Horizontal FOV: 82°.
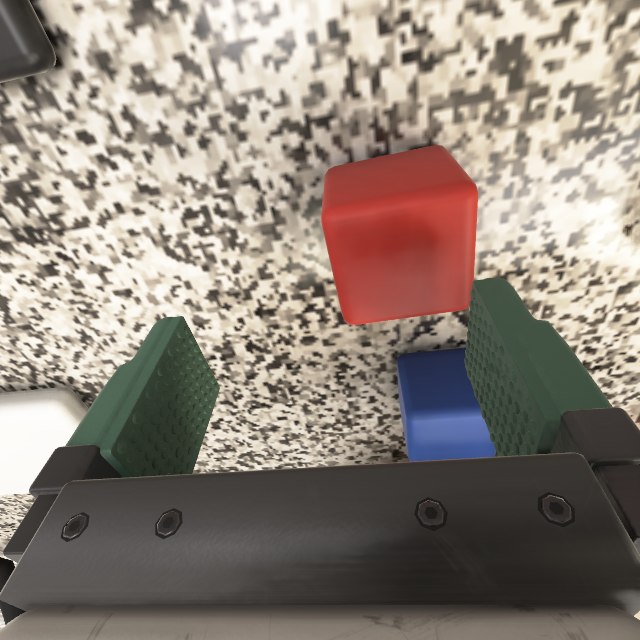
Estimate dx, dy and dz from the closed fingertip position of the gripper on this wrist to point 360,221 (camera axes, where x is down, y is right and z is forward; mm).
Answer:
(-39, 10, -14)

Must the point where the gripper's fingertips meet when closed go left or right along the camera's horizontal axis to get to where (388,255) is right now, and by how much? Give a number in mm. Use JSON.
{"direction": "right", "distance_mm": 20}

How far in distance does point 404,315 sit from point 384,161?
2.34 inches

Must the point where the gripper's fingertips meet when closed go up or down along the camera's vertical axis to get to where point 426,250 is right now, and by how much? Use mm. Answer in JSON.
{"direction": "up", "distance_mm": 31}

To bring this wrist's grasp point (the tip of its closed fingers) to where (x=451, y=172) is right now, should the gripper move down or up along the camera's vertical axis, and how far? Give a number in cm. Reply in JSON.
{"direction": "up", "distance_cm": 5.5}

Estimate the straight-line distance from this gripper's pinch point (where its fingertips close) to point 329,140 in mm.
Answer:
82

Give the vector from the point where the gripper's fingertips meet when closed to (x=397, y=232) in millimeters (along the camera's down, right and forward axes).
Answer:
(-36, 22, -12)

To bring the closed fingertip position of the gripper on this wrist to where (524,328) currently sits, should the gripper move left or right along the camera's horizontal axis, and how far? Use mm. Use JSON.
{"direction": "right", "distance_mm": 48}

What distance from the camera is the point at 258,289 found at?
0.196 metres

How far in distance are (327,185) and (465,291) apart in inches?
2.49

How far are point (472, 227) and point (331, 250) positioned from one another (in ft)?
0.150

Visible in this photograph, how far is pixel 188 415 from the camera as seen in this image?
0.397 feet

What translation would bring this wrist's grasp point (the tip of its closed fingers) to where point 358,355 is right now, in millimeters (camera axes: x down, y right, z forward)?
(14, 20, 93)

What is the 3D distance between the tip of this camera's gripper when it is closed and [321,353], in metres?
0.094

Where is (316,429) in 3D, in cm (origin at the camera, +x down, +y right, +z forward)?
(8.1, -0.3, 27.3)

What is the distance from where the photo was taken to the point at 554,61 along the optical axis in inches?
5.11

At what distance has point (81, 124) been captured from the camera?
149 mm

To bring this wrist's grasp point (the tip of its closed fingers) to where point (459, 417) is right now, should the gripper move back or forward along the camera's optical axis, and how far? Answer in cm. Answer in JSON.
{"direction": "forward", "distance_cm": 5.0}

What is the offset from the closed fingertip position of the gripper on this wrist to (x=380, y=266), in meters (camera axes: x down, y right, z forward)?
(-0.026, 0.018, -0.004)

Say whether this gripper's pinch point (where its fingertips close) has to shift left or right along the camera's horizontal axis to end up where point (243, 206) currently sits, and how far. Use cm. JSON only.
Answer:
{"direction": "left", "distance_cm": 3.8}
